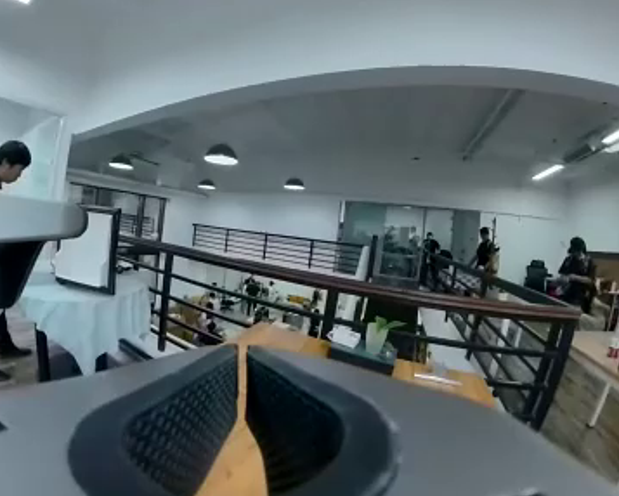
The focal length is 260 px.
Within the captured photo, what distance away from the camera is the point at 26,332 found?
4.835ft

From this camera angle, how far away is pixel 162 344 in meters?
1.893

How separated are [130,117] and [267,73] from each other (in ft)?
4.919

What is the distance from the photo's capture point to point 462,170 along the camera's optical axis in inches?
234.16

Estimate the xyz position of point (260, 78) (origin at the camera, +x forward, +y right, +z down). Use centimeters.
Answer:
(148.4, -27.4, -110.0)

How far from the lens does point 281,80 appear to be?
1.443 meters

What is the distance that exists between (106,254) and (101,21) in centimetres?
343.4

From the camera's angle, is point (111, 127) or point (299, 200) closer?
point (111, 127)

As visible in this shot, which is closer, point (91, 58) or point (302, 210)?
point (91, 58)

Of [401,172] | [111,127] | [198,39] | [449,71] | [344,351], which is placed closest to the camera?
[344,351]

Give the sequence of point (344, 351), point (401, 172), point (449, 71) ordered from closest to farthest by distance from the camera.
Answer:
1. point (344, 351)
2. point (449, 71)
3. point (401, 172)

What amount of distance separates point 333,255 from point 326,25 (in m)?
6.103

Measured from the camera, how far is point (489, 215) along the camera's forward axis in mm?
5791

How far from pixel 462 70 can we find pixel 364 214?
590.1 cm

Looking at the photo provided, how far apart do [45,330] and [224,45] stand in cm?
222.2

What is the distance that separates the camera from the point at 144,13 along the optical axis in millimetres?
1895

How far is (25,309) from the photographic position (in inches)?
31.44

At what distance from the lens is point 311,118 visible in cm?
501.1

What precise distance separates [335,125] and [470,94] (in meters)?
2.665

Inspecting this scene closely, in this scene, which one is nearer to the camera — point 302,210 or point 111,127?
point 111,127

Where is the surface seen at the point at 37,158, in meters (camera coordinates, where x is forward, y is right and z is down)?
(2.062, -3.381, -1.091)

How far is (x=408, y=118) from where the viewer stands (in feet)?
15.331

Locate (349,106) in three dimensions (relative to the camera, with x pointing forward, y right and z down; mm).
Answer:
(4455, 811, -2531)
